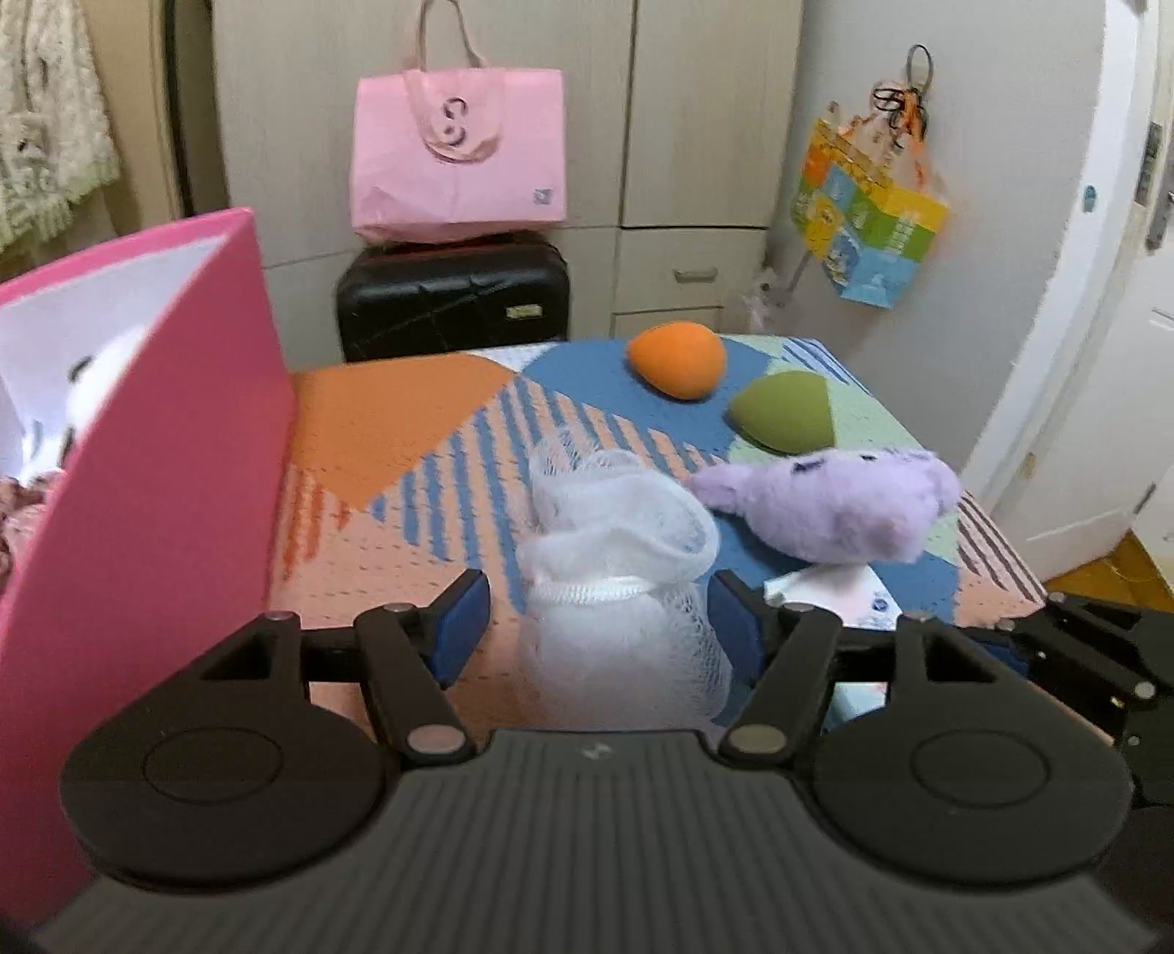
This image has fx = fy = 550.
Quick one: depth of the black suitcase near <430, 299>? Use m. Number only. 0.722
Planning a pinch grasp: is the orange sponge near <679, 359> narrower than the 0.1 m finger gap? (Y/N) Y
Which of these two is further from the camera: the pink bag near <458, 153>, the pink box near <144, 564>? pink bag
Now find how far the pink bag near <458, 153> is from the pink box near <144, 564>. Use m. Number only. 0.759
